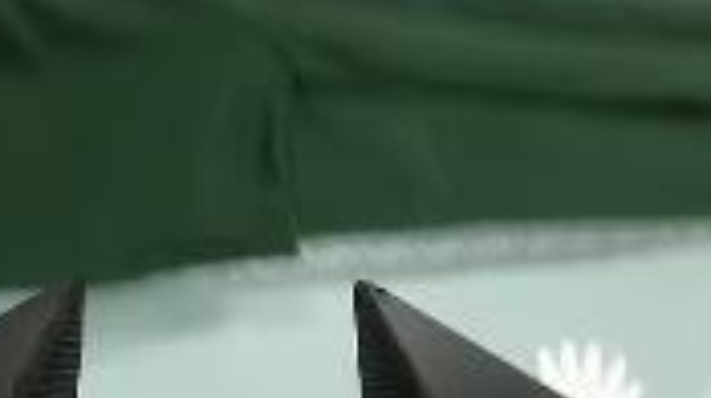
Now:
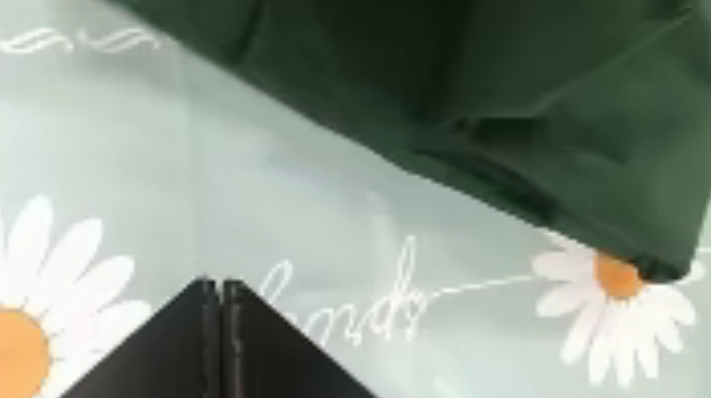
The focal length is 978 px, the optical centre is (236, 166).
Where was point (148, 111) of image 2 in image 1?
[159, 349]
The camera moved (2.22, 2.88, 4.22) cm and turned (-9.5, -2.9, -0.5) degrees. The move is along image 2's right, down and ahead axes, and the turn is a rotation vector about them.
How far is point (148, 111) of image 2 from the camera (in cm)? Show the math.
In image 1: (159, 349)
Lens distortion: small
Corrected for the turn = (159, 349) rotated by (9.5, 2.9, 0.5) degrees = (209, 184)
Parallax in y = 184 - 111 = 73 px
Pixels from centre = 184 - 166 = 18 px
Depth = (focal length × move down - pixels from centre × move ahead) / parallax = (978 × 2.88 - 18 × 4.22) / 73 = (2816.64 - 75.96) / 73 = 2740.68 / 73 = 37.5 cm
